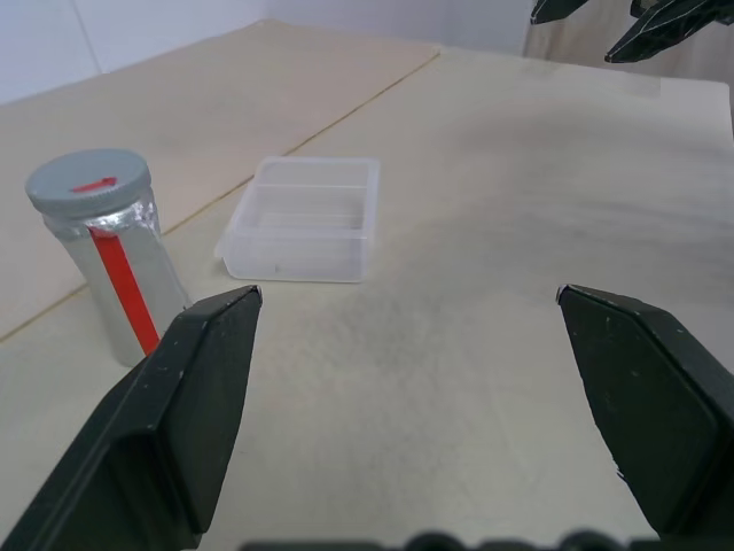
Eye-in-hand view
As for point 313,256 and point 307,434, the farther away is point 313,256.
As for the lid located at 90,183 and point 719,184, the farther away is point 719,184.
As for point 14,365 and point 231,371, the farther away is point 14,365.
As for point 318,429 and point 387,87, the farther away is point 387,87.
